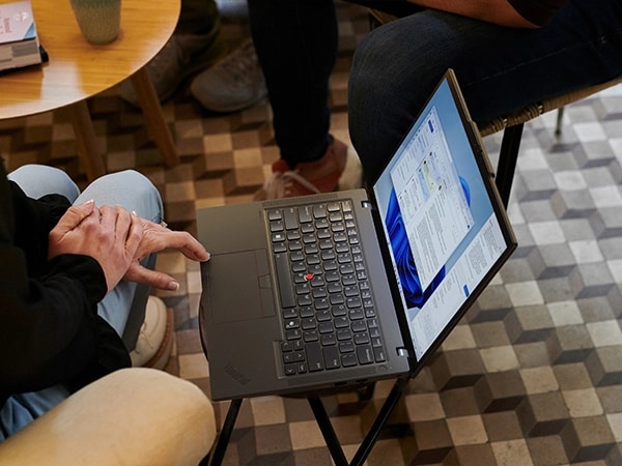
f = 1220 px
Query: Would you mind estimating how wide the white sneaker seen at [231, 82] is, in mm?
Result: 104
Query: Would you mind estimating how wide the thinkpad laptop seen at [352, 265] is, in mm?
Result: 269
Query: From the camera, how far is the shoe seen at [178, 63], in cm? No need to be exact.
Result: 248
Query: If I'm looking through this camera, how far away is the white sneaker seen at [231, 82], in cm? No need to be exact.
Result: 245
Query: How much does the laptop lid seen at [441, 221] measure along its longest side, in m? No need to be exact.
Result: 0.38
